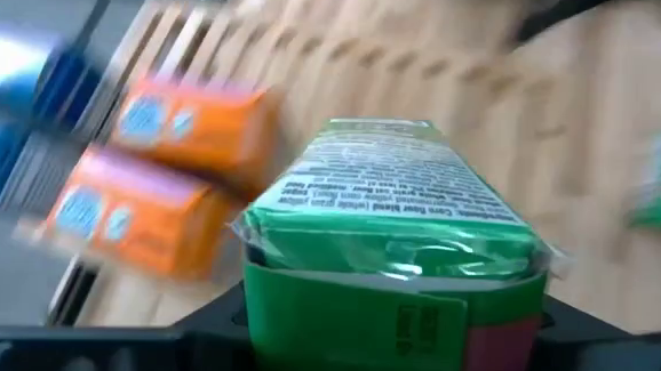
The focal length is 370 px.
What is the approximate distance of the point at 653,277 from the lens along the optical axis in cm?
37.1

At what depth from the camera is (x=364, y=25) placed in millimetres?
518

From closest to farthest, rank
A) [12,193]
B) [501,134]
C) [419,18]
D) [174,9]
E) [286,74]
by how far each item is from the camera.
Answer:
[12,193], [286,74], [174,9], [501,134], [419,18]

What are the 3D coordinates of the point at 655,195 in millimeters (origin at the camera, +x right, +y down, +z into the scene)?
(329, 10, 360)

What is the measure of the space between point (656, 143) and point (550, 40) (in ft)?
0.587

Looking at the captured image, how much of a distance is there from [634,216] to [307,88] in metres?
0.378

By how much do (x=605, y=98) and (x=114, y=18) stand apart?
1841mm

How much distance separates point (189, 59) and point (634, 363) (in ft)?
1.210

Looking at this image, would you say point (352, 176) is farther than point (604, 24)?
No

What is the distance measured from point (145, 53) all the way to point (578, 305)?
0.499 m

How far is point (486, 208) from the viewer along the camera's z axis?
6.0 cm

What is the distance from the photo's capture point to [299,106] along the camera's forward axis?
0.309 meters

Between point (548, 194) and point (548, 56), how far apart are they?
0.188 metres

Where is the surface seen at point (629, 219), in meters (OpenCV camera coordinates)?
(0.330, 0.038, 0.394)

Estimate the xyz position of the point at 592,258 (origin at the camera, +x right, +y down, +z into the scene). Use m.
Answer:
(0.283, 0.079, 0.386)

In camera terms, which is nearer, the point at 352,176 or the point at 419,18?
the point at 352,176

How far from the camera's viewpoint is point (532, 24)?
21.3cm

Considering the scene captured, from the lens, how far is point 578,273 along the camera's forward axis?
38.4cm

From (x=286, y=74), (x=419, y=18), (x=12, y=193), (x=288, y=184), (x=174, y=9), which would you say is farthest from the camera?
(x=419, y=18)

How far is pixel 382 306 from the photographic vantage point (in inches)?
1.96

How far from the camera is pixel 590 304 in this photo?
1.223 ft

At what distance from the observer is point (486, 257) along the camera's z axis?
0.050m

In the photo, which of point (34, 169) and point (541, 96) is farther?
point (541, 96)
